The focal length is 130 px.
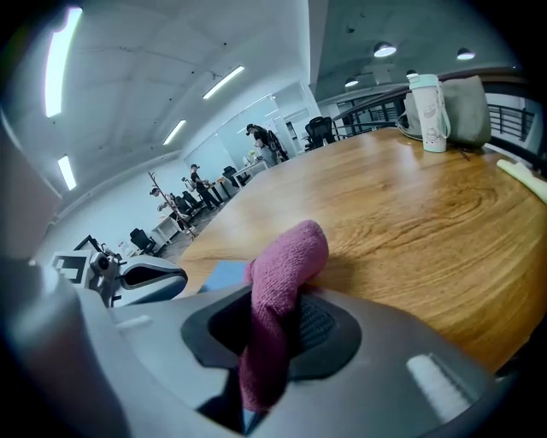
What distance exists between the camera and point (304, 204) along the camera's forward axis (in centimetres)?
26.2

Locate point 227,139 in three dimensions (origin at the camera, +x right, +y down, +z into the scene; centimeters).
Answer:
(-154.1, -269.5, 385.3)

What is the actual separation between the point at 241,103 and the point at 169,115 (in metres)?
2.343

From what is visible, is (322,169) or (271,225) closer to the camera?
(271,225)

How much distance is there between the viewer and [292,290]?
0.074 metres

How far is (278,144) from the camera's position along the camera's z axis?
8.194 feet

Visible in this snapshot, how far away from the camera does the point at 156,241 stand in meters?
3.417

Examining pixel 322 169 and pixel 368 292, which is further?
pixel 322 169

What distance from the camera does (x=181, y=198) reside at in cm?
440.2

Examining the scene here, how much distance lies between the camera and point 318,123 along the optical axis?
2004mm

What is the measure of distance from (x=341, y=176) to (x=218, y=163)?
16.740 ft

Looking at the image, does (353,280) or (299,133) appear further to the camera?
(299,133)

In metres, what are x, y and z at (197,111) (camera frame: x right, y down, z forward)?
(-2.544, -3.639, 3.242)

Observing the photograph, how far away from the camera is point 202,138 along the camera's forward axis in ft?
12.840

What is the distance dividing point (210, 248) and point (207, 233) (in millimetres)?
127

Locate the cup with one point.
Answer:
[426,110]

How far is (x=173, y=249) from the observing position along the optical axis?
296.9cm

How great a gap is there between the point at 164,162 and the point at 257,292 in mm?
6216
